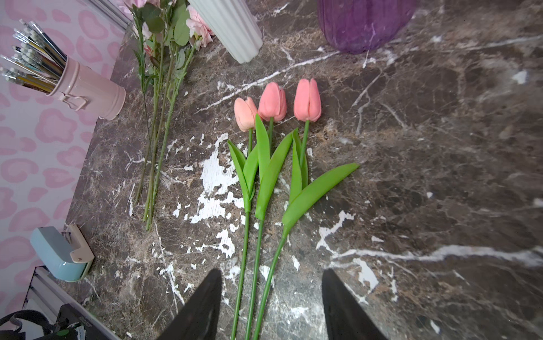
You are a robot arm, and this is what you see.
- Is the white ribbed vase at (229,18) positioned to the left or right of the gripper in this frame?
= left
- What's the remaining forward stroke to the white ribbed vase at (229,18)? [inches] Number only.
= 9.9
